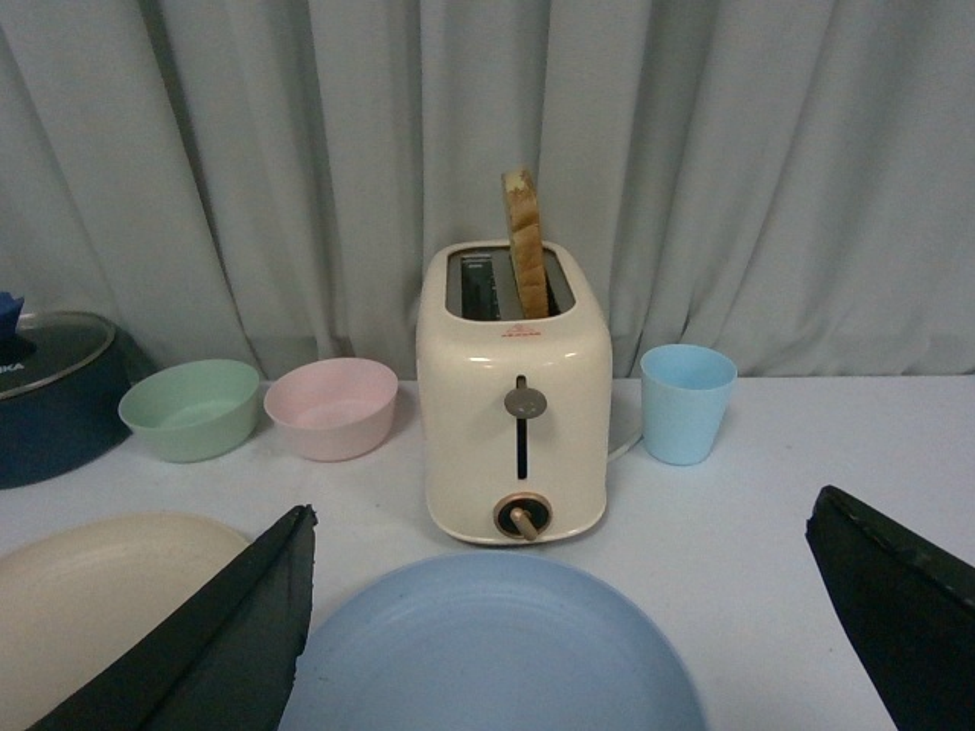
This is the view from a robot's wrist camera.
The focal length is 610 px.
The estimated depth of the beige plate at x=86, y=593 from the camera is 39.8 cm.
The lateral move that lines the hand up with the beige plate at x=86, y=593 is 27.5 cm to the left.
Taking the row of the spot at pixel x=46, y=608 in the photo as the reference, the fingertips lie above it.
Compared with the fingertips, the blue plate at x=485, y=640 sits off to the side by 1.0 cm to the left.
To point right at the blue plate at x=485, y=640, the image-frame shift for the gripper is down.
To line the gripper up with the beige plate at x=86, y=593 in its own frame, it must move 25.6 cm down.
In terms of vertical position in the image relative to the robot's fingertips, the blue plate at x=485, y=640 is further down.
